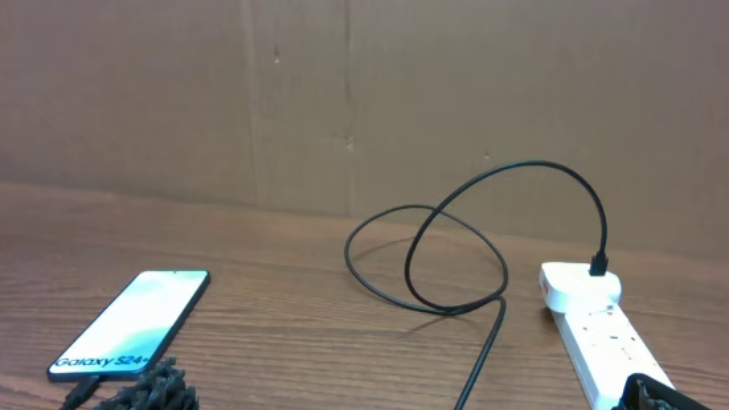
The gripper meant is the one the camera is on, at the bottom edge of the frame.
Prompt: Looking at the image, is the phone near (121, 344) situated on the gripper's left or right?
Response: Left.

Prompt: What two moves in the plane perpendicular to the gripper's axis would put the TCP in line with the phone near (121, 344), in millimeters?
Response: Left 248 mm, down 162 mm.

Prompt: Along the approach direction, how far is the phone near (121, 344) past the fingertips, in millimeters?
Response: 215 mm.

